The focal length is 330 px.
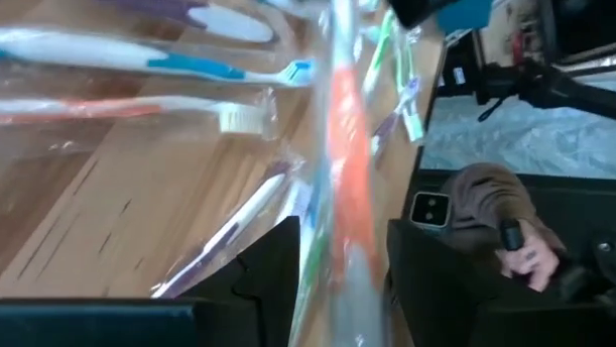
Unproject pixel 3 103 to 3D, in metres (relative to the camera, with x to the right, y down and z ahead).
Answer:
(-0.099, -0.023, 0.107)

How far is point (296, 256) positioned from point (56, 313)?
6.5 cm

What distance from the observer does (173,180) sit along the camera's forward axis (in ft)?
0.533

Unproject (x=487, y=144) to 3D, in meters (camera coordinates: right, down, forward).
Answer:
(1.132, -0.181, 2.035)

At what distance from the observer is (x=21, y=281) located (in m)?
0.116

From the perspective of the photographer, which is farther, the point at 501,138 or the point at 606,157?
the point at 501,138

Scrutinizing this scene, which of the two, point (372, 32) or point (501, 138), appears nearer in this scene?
point (372, 32)

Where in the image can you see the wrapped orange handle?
(339, 261)

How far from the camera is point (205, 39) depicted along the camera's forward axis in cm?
17.2

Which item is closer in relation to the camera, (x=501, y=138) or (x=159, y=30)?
(x=159, y=30)

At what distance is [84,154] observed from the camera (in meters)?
0.130

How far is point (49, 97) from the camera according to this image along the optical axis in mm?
117

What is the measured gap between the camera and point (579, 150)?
1721 mm

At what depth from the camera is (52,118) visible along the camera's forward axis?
0.117m

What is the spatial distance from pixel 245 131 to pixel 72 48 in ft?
0.294

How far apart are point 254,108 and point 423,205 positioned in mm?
269

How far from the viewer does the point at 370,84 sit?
30.7 centimetres

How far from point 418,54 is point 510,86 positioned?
1.286 ft
